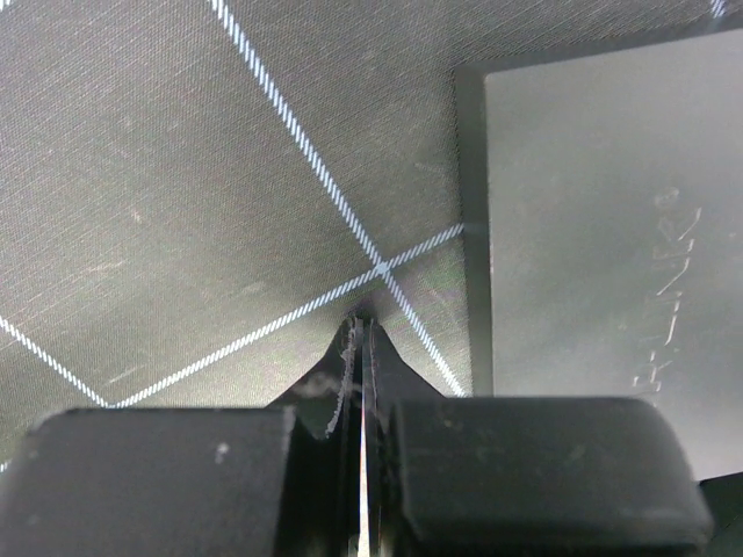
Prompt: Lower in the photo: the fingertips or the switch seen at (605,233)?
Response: the fingertips

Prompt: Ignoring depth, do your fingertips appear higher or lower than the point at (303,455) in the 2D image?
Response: higher

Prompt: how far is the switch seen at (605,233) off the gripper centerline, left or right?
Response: right by 6.3 centimetres

